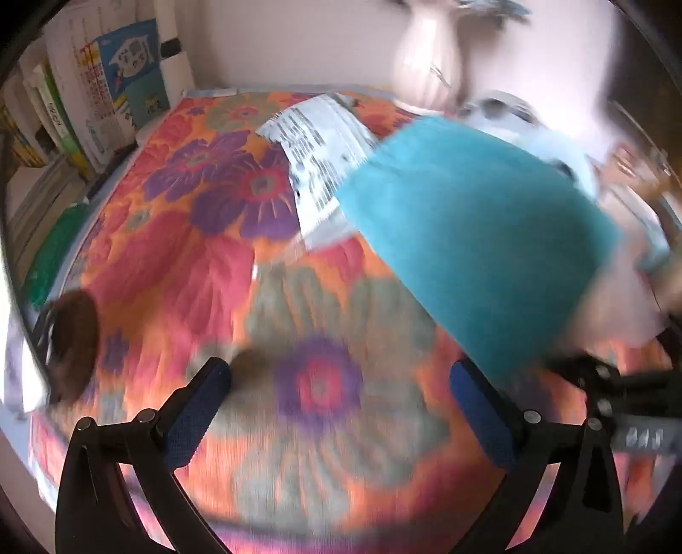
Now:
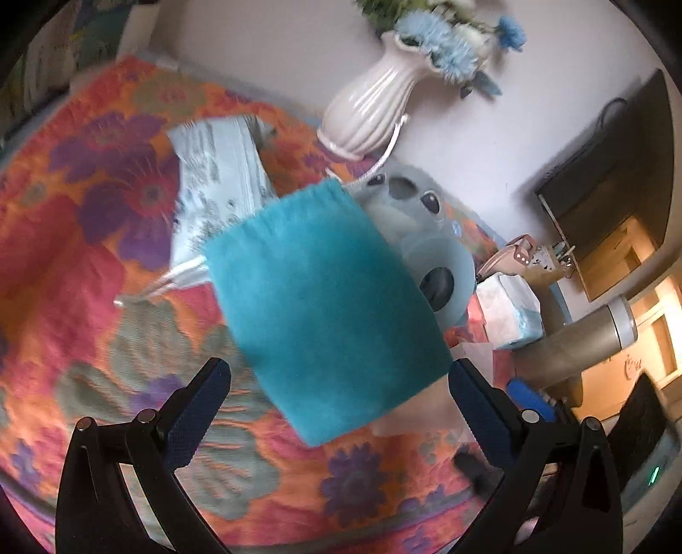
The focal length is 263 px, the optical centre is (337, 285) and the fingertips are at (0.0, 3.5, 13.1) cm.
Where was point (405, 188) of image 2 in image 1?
[496, 107]
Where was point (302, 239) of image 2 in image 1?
[429, 156]
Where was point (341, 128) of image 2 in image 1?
[414, 90]
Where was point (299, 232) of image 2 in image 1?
[424, 151]
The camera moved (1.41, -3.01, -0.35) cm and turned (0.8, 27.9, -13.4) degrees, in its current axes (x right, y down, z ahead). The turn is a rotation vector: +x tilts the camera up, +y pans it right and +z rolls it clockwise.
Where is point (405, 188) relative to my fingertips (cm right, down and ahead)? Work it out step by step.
Same point in image 1: (496, 107)
Lens distortion: too large to triangulate
Depth ≈ 17.2 cm
Right of the camera ≈ 4.8 cm
Down from the camera ≈ -6.8 cm
Offset = (right, down, depth) - fingertips = (4.8, -6.8, 17.2) - (0.0, 3.5, 13.1) = (4.8, -10.3, 4.1) cm
Between the fingers? no
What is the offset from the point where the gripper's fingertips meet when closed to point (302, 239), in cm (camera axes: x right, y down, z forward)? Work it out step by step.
Same point in image 1: (429, 156)
Lens distortion: too large to triangulate
Depth ≈ 12.4 cm
Right of the camera = (x - centre x) * depth / focal length = (302 - 337) * 12.4 / 263 = -1.7 cm
Down from the camera = (y - centre y) * depth / focal length = (239 - 285) * 12.4 / 263 = -2.2 cm
Offset = (right, down, depth) - fingertips = (-1.7, -2.2, 12.4) - (0.0, 3.5, 13.1) = (-1.7, -5.7, -0.7) cm
Between the fingers? no
